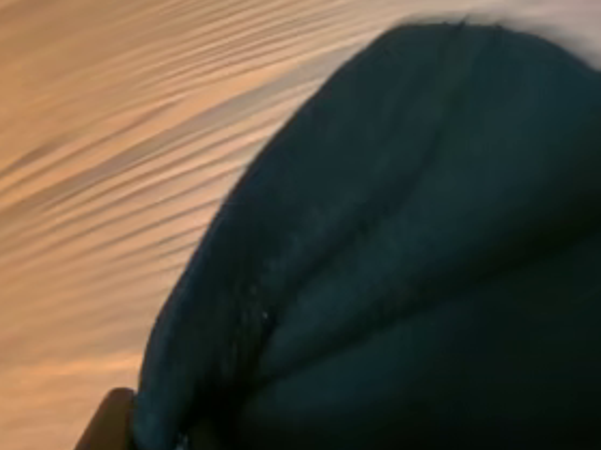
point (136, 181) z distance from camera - 356 mm
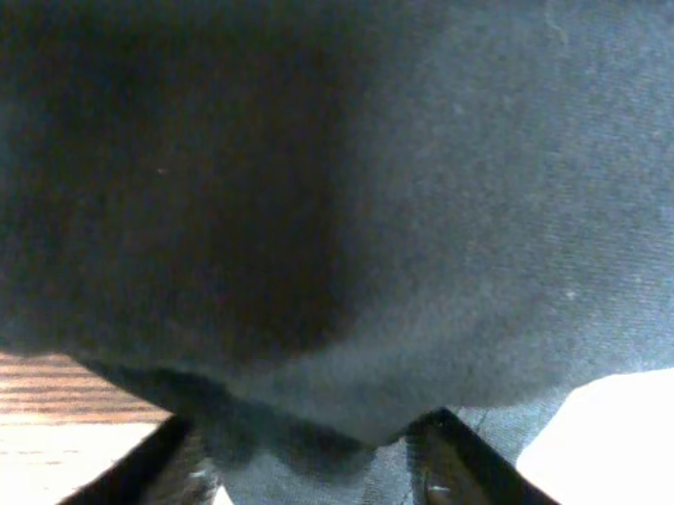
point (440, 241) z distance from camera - 83 mm
